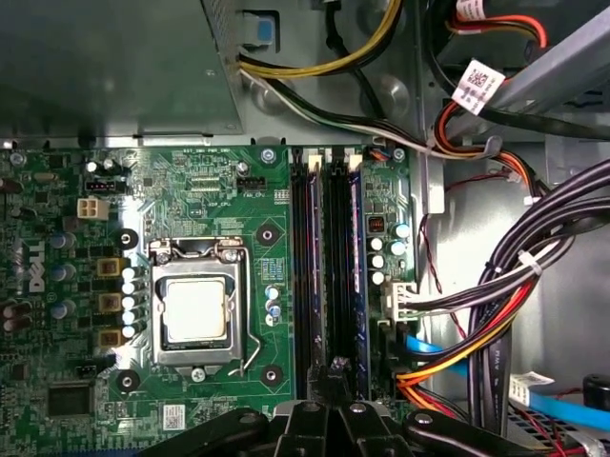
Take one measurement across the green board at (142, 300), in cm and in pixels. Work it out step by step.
Actual size ~ 13.7 cm
Opposite edges: (29, 302), (290, 298)
Size in pixels = sqrt((290 - 29)**2 + (302 - 298)**2) = 261 px
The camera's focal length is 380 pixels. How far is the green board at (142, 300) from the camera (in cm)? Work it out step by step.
Depth = focal length * actual size / size in pixels = 380 * 13.7 / 261 = 19.9 cm
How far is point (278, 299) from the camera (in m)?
0.203
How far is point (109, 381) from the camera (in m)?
0.196
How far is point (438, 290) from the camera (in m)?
0.201
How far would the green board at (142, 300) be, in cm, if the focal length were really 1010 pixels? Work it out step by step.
Depth = focal length * actual size / size in pixels = 1010 * 13.7 / 261 = 53.0 cm
